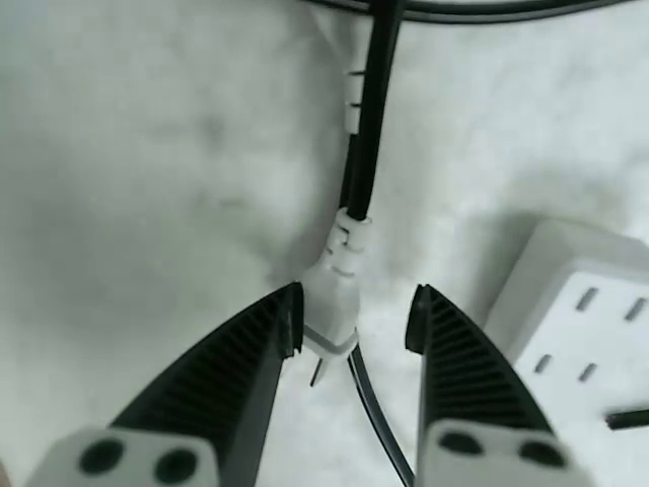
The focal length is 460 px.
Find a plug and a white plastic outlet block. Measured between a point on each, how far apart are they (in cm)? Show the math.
Plug: pixel (330, 284), depth ≈ 12.3 cm
White plastic outlet block: pixel (569, 320), depth ≈ 12.0 cm
Difference in the image plane ≈ 6.3 cm
Depth difference = 12.3 - 12.0 = 0.3 cm
Straight-line distance = √(difference in the image plane² + depth difference²) = √(6.3² + 0.3²) = 6.3 cm
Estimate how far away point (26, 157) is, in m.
0.121
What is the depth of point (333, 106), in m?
0.113
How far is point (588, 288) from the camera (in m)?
0.115
